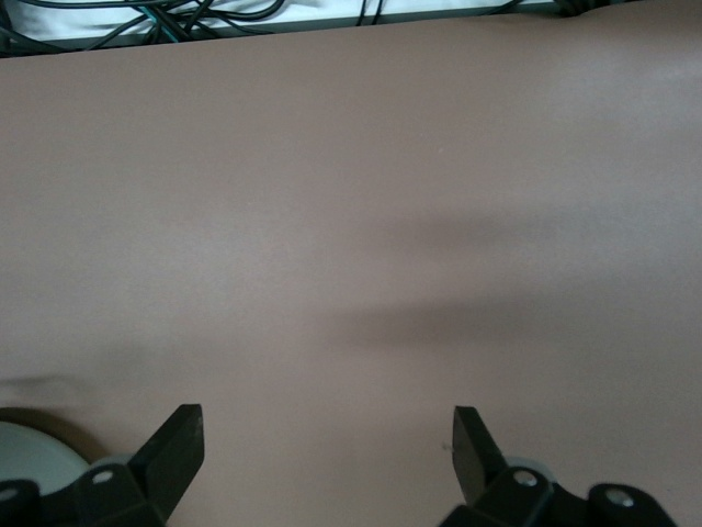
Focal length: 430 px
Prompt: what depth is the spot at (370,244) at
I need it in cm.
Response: 38.1

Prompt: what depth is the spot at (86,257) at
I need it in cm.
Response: 38.4

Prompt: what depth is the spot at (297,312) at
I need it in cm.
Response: 38.4

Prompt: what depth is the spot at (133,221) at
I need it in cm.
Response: 38.2

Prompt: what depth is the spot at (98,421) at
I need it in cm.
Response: 39.0

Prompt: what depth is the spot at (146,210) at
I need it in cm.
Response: 38.1

